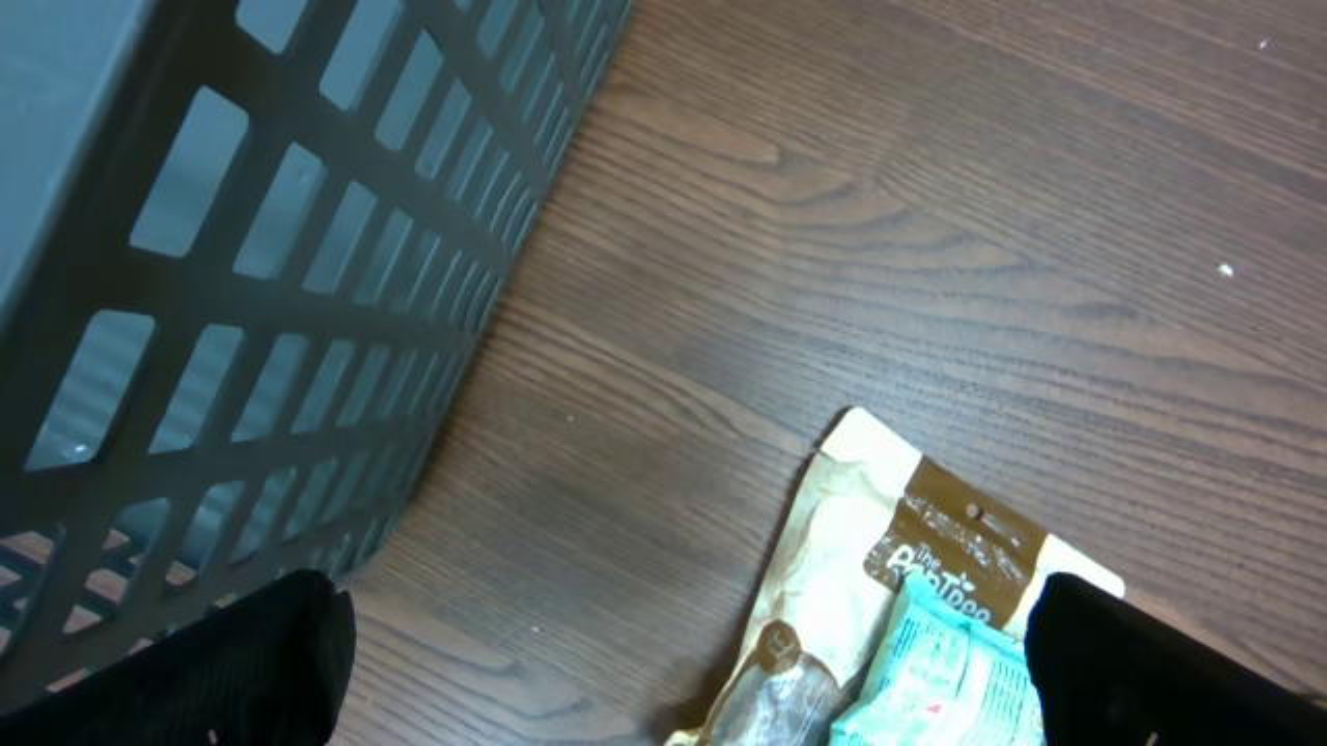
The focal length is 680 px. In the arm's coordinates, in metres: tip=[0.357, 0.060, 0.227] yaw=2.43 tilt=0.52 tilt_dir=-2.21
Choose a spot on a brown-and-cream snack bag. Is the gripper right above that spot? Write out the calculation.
Brown-and-cream snack bag: at (892, 519)
Going straight down, the gripper lands at: (685, 474)
Gap right in the image: about 0.095 m
Gap up in the image: about -0.018 m
Image right, in the arm's axes = (cos(yaw), sin(yaw)) = (cos(2.43), sin(2.43)) = (-0.757, 0.653)
Image up, in the arm's axes = (-sin(yaw), cos(yaw)) = (-0.653, -0.757)
Move = gap right * image right + gap up * image up = 0.095 * (-0.757, 0.653) + (-0.018) * (-0.653, -0.757) = (-0.060, 0.076) m
New position = tip + move = (0.357, 0.060) + (-0.060, 0.076) = (0.297, 0.136) m
Distance to move = sqrt((-0.060)^2 + 0.076^2) = 0.097 m
Lined up (within 0.02 m)? 0.097 >= 0.02, so no
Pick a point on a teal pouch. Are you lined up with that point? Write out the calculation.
Teal pouch: at (946, 693)
Going straight down, the gripper lands at: (685, 474)
Gap right in the image: about 0.109 m
Gap up in the image: about -0.087 m
Image right, in the arm's axes = (cos(yaw), sin(yaw)) = (cos(2.43), sin(2.43)) = (-0.757, 0.653)
Image up, in the arm's axes = (-sin(yaw), cos(yaw)) = (-0.653, -0.757)
Move = gap right * image right + gap up * image up = 0.109 * (-0.757, 0.653) + (-0.087) * (-0.653, -0.757) = (-0.026, 0.137) m
New position = tip + move = (0.357, 0.060) + (-0.026, 0.137) = (0.331, 0.197) m
Distance to move = sqrt((-0.026)^2 + 0.137^2) = 0.139 m
Lined up (within 0.02 m)? 0.139 >= 0.02, so no
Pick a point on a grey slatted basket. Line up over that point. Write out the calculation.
Grey slatted basket: at (334, 299)
Going straight down, the gripper lands at: (685, 474)
Gap right in the image: about -0.087 m
Gap up in the image: about 0.057 m
Image right, in the arm's axes = (cos(yaw), sin(yaw)) = (cos(2.43), sin(2.43)) = (-0.757, 0.653)
Image up, in the arm's axes = (-sin(yaw), cos(yaw)) = (-0.653, -0.757)
Move = gap right * image right + gap up * image up = -0.087 * (-0.757, 0.653) + 0.057 * (-0.653, -0.757) = (0.029, -0.100) m
New position = tip + move = (0.357, 0.060) + (0.029, -0.100) = (0.386, -0.040) m
Distance to move = sqrt(0.029^2 + (-0.100)^2) = 0.104 m
Lined up before the move (within 0.02 m)? 0.104 >= 0.02, so no
